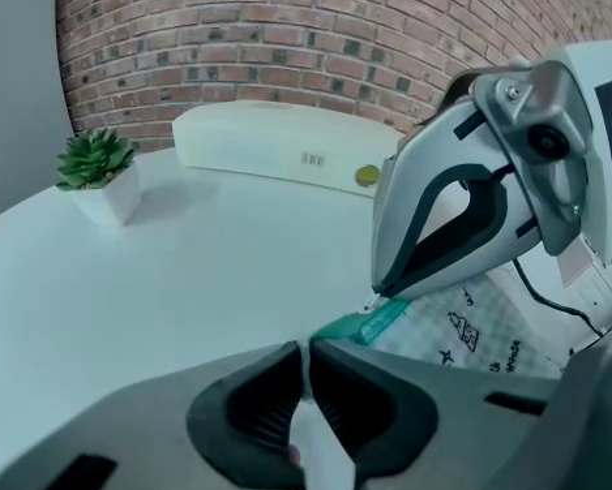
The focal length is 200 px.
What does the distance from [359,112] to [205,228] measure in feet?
2.052

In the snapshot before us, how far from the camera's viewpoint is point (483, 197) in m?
0.091

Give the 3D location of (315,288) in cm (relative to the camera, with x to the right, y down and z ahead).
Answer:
(0.7, 3.2, 14.2)

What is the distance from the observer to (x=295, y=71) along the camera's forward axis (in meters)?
0.468

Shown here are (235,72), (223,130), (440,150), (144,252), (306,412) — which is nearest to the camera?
(440,150)

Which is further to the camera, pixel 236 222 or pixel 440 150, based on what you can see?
pixel 236 222

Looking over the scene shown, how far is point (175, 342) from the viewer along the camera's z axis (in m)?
0.099

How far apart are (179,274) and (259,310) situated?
0.067 m

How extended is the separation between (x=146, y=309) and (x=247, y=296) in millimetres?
71

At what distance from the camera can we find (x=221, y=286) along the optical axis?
13.1 cm

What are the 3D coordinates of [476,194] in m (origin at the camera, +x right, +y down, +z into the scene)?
(0.102, -0.030, 0.095)

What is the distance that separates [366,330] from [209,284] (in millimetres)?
112

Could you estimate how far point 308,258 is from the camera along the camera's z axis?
0.525ft

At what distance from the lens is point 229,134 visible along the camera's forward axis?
0.650ft

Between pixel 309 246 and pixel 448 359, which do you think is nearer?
pixel 448 359

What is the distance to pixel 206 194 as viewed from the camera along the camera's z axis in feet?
0.651

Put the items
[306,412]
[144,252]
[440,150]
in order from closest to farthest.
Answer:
[440,150] → [306,412] → [144,252]

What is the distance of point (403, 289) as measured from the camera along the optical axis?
115 millimetres

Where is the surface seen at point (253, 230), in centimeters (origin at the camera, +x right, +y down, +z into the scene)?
(-4.7, -1.3, 17.3)

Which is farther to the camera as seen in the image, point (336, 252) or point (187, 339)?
point (336, 252)

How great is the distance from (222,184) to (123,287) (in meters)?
0.149

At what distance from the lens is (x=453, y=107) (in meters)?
0.066

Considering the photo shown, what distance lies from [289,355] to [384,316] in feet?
0.233
